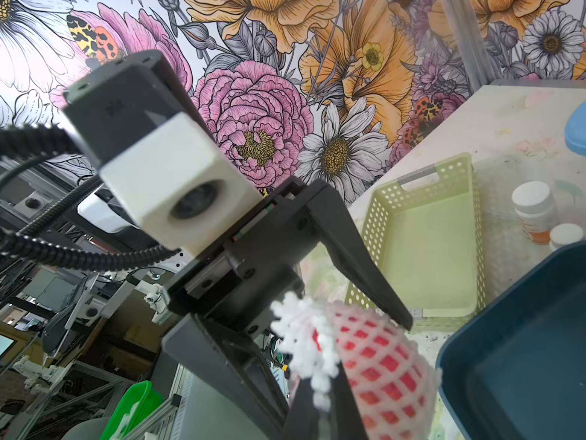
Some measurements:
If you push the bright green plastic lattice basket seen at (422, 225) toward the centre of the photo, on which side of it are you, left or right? Right.
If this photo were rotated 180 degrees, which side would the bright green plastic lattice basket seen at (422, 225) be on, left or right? Left.
